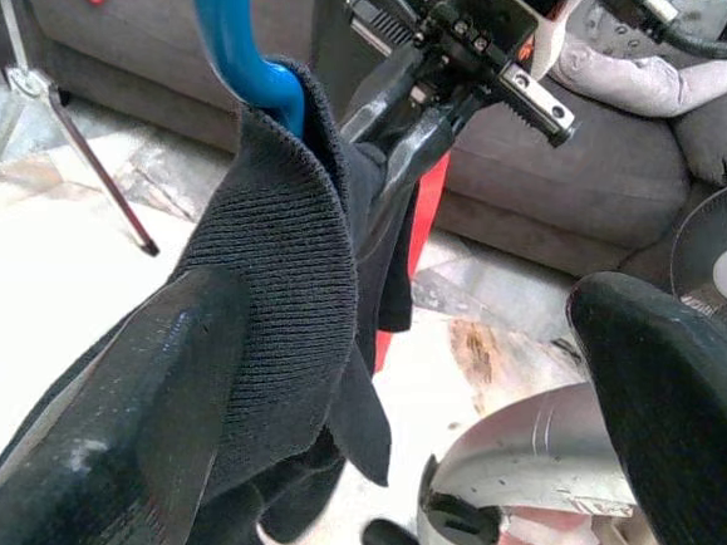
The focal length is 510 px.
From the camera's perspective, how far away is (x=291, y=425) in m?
0.112

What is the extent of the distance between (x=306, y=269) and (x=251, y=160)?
0.079ft

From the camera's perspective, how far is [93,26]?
0.940 meters

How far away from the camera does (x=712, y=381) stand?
0.062 metres

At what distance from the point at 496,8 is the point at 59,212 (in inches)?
41.93

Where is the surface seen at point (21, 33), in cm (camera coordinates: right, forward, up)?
(-51.9, 77.6, 36.4)

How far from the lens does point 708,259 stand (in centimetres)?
92.9

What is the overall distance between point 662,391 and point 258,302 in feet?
0.227

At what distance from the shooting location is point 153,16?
2.977 ft

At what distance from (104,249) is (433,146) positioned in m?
0.955

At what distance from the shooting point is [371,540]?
2.634 ft

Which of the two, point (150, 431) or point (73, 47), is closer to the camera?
point (150, 431)

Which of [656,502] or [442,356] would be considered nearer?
[656,502]

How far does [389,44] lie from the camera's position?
24.1 centimetres

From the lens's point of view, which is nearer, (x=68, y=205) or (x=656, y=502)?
(x=656, y=502)

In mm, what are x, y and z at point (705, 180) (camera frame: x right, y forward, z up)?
(650, 942, 176)

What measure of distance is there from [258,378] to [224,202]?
0.120 ft

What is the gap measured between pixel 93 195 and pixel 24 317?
0.296 m

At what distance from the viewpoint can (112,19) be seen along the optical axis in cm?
92.2

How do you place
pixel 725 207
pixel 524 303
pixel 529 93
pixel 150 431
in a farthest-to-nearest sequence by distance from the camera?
1. pixel 524 303
2. pixel 725 207
3. pixel 529 93
4. pixel 150 431

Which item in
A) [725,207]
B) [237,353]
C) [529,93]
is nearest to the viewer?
[237,353]

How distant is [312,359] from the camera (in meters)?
0.109

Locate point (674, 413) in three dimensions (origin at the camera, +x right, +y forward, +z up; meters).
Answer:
(0.042, 0.067, -0.019)
